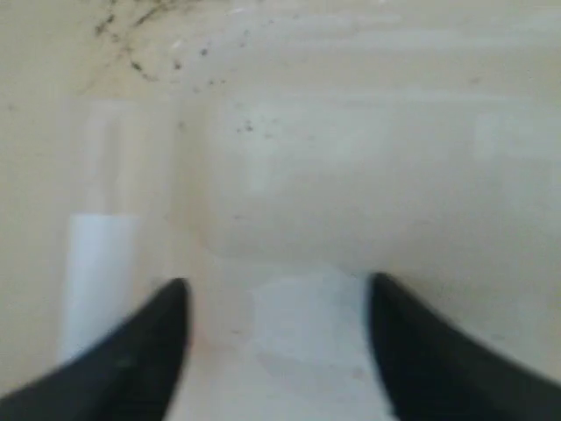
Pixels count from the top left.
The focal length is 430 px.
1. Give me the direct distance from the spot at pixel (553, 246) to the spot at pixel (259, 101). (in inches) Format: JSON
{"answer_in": 3.3}
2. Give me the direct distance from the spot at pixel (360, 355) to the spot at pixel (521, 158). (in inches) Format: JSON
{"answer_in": 2.4}
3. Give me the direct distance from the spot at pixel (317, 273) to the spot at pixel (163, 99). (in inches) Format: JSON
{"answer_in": 2.6}
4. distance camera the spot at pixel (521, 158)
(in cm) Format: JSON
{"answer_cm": 10.5}
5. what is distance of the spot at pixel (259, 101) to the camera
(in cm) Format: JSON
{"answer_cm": 12.0}
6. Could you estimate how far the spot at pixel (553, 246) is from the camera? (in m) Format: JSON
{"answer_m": 0.107}
